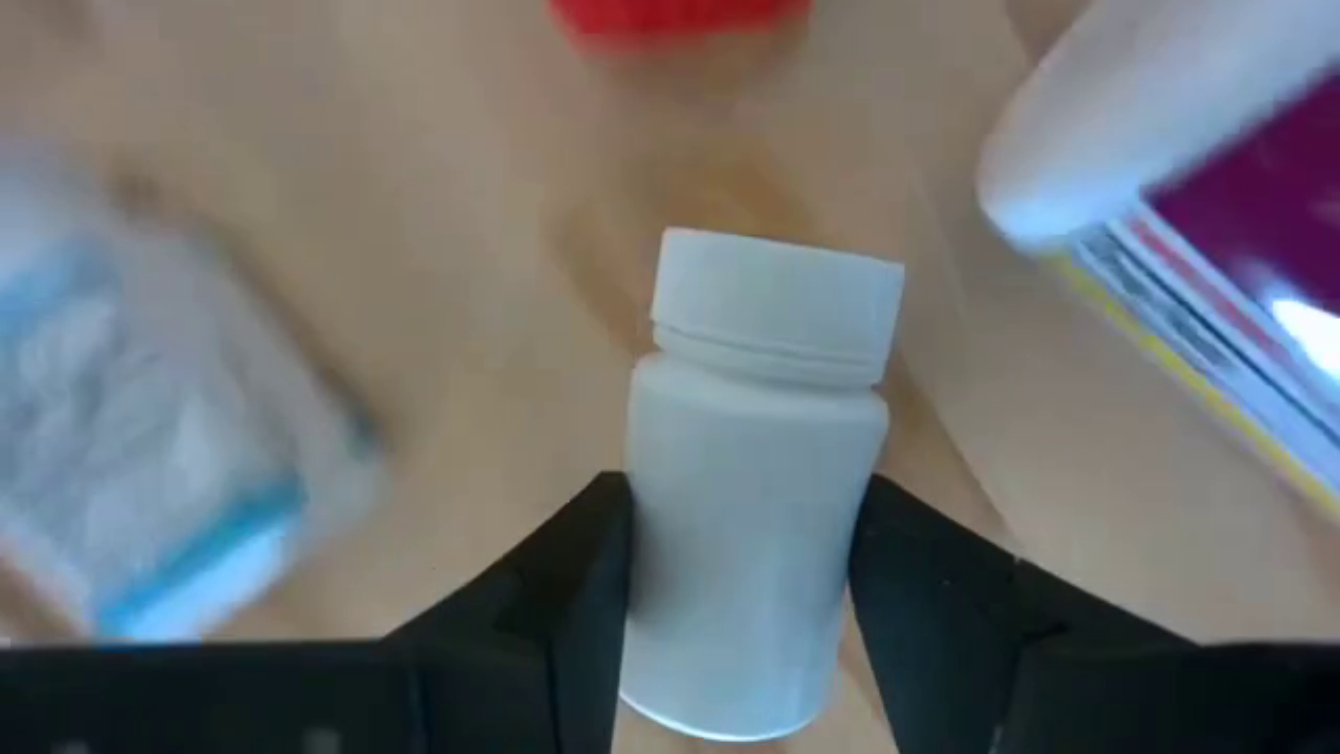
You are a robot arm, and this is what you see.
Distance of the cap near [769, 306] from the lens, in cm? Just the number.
8.5
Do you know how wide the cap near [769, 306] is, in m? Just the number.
0.017
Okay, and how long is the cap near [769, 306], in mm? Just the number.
32
